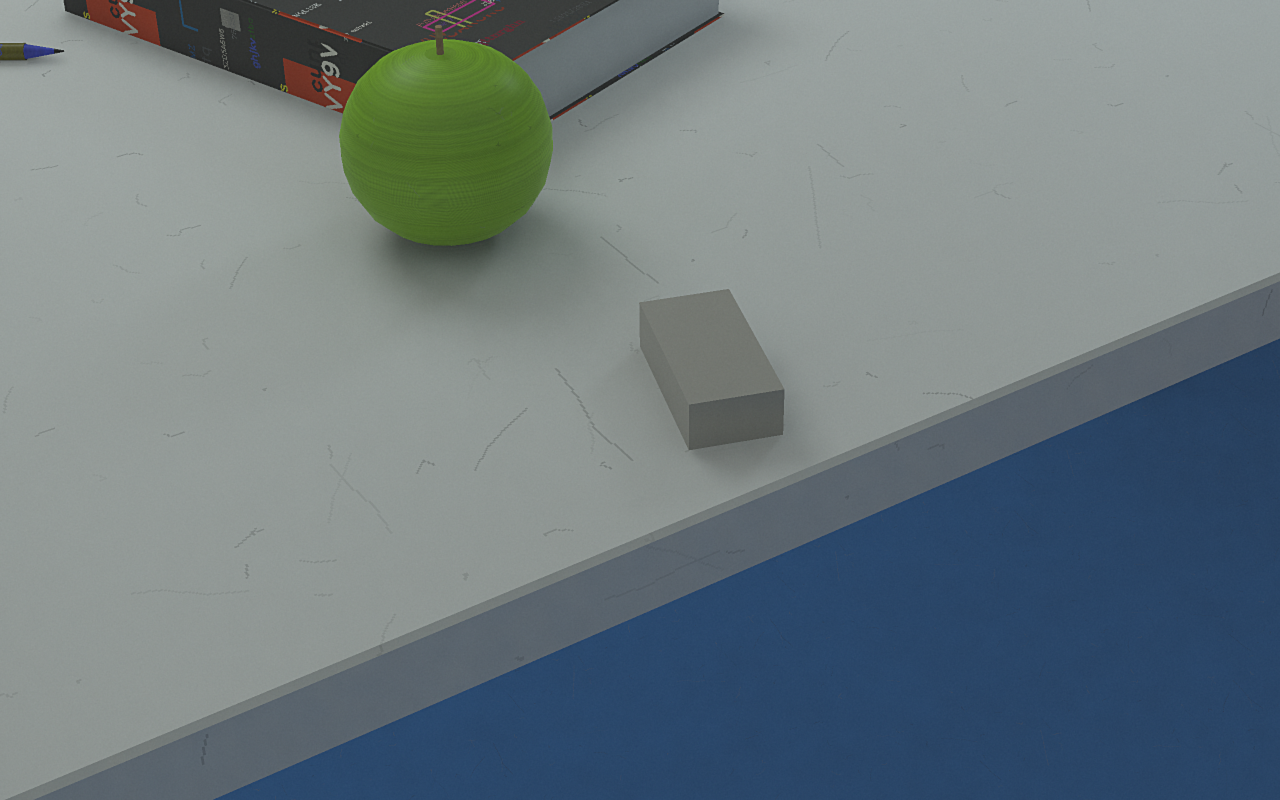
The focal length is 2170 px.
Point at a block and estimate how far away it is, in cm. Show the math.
Pixel: (711, 369)
Opposite edges: (661, 391), (759, 345)
Size in the image = sqrt((759 - 661)**2 + (391 - 345)**2) = 108 px
True size ~ 3.5 cm
Distance = focal length * true size / size in the image = 2170 * 3.5 / 108 = 70.3 cm
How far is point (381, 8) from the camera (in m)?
0.859
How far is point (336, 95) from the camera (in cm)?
86.0
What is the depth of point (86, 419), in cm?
69.3
